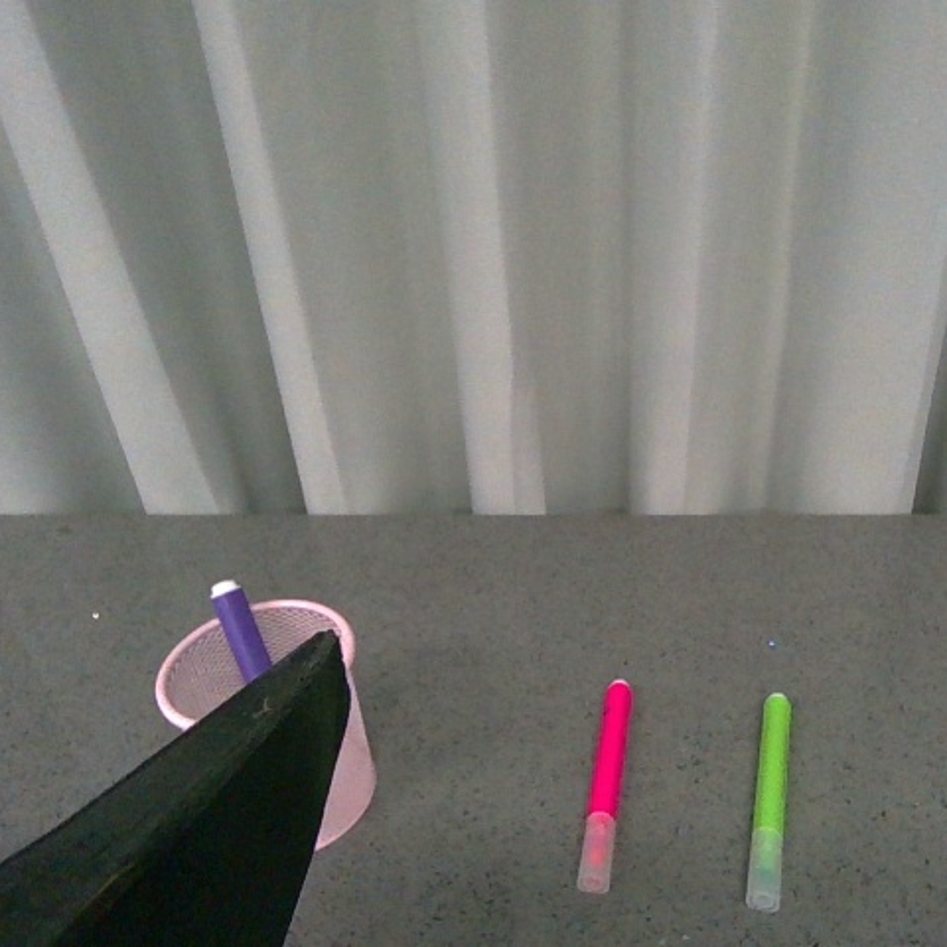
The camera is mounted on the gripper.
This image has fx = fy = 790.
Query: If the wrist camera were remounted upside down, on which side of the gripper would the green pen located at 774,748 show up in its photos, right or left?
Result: Left.
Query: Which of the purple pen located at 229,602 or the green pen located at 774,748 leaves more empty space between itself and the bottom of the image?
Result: The purple pen.
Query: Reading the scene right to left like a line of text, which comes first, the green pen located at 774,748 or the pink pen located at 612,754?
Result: The green pen.
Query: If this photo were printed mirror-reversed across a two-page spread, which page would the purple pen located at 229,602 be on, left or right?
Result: Right.
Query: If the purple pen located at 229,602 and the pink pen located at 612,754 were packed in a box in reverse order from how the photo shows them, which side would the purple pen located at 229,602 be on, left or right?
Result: Right.
